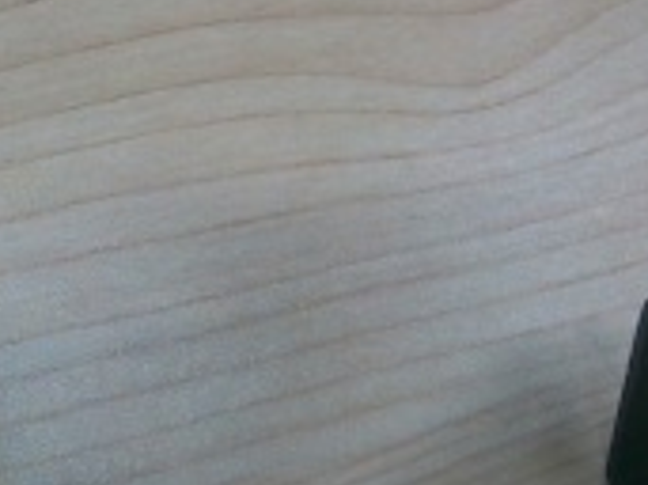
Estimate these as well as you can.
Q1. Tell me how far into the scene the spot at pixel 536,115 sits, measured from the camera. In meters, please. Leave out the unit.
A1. 0.133

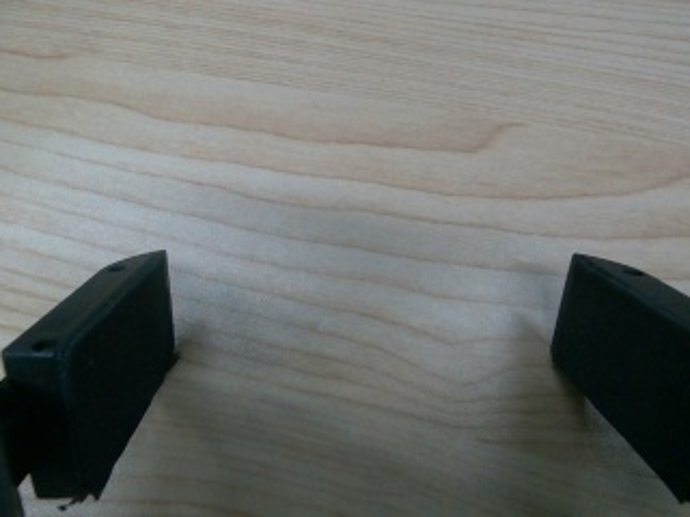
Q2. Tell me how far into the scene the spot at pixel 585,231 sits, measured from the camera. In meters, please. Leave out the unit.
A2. 0.118

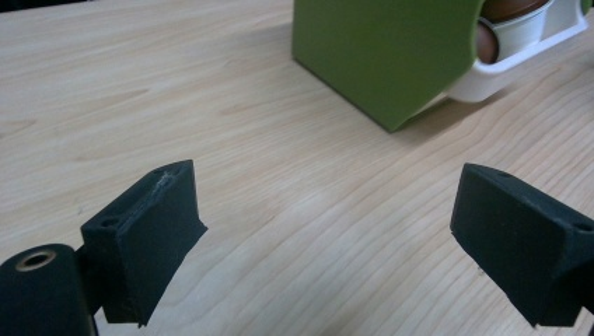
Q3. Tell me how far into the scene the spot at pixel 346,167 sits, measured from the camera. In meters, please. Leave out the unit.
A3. 0.185

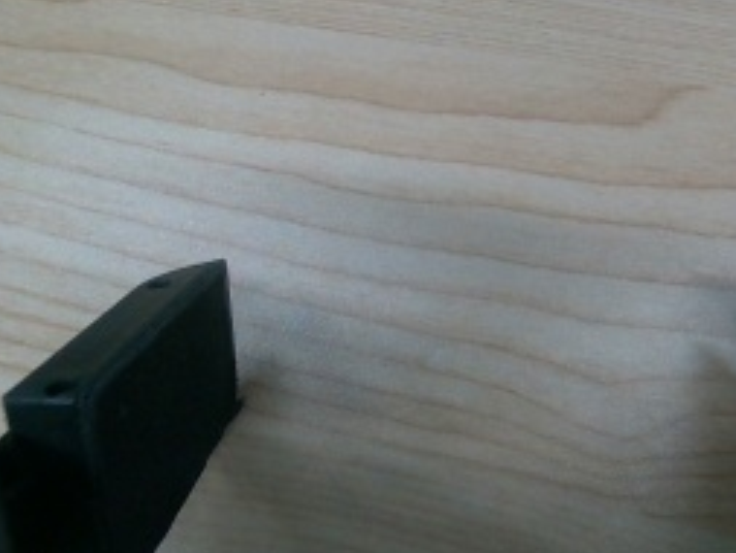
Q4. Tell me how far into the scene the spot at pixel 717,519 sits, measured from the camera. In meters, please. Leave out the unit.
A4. 0.088

